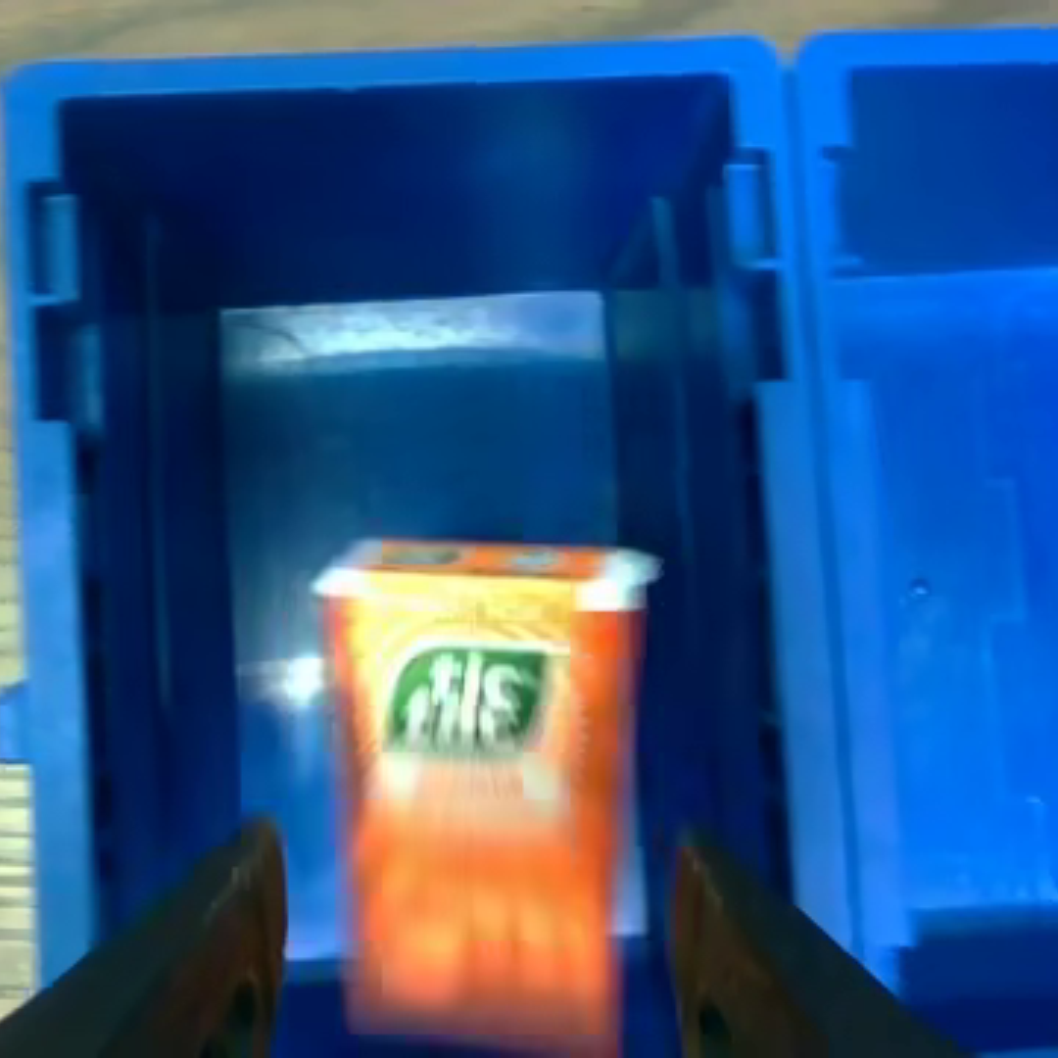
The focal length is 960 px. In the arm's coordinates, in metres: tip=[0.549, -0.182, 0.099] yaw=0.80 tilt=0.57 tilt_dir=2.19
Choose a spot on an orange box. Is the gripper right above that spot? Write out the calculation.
Orange box: at (483, 768)
Where the gripper would land: (440, 796)
Gap right in the picture ≈ 0.006 m
Gap up in the picture ≈ 0.005 m
Picture right, in the arm's axes = (cos(yaw), sin(yaw)) = (cos(0.80), sin(0.80)) = (0.697, 0.717)
Picture up, in the arm's axes = (-sin(yaw), cos(yaw)) = (-0.717, 0.697)
Move = gap right × picture right + gap up × picture up = 0.006 × (0.697, 0.717) + 0.005 × (-0.717, 0.697) = (0.001, 0.008) m
Goal = tip + move = (0.549, -0.182) + (0.001, 0.008) = (0.550, -0.174) m
Length of the move = √(0.001² + 0.008²) = 0.008 m
Lined up (within 0.02 m)? 0.008 < 0.02, so yes
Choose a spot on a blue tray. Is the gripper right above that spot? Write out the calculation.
Blue tray: at (421, 92)
Where the gripper would land: (440, 796)
Gap right in the picture ≈ -0.006 m
Gap up in the picture ≈ 0.094 m
Picture right, in the arm's axes = (cos(yaw), sin(yaw)) = (cos(0.80), sin(0.80)) = (0.697, 0.717)
Picture up, in the arm's axes = (-sin(yaw), cos(yaw)) = (-0.717, 0.697)
Move = gap right × picture right + gap up × picture up = -0.006 × (0.697, 0.717) + 0.094 × (-0.717, 0.697) = (-0.072, 0.061) m
Goal = tip + move = (0.549, -0.182) + (-0.072, 0.061) = (0.477, -0.121) m
Length of the move = √((-0.072)² + 0.061²) = 0.094 m
Lined up (within 0.02 m)? 0.094 ≥ 0.02, so no
